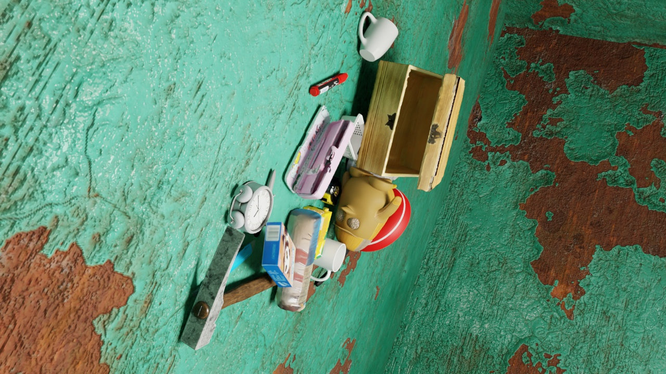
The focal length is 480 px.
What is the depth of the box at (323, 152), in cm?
103.6
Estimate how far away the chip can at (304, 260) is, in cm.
108.9
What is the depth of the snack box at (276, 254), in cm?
94.1
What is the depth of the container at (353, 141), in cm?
120.7
